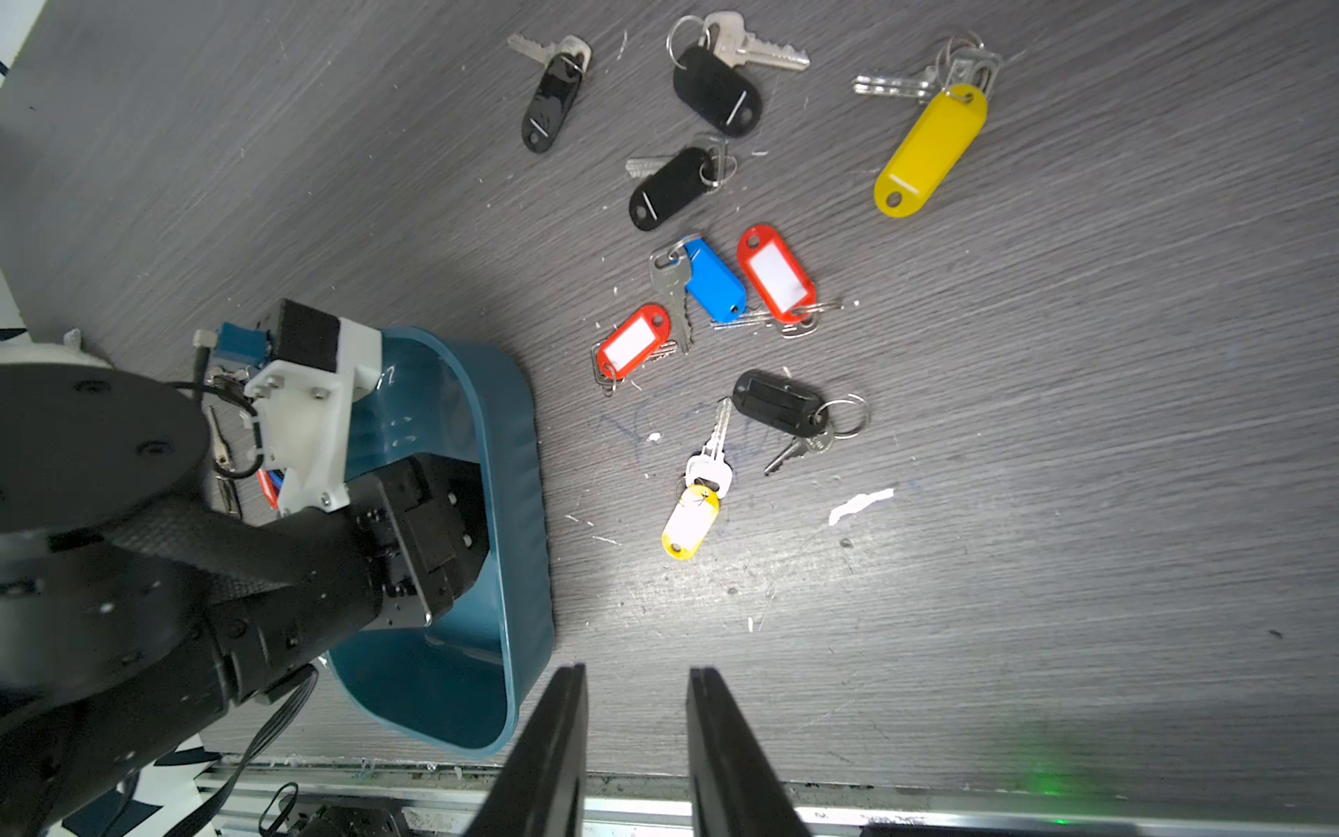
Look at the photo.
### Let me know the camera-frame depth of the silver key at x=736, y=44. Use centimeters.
22.1 centimeters

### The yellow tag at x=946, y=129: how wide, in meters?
0.022 meters

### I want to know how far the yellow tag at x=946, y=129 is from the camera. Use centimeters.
19.1 centimeters

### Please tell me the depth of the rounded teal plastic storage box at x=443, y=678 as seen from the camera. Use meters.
0.346 meters

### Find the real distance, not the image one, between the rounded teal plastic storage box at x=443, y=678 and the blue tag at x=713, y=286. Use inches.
12.7 inches

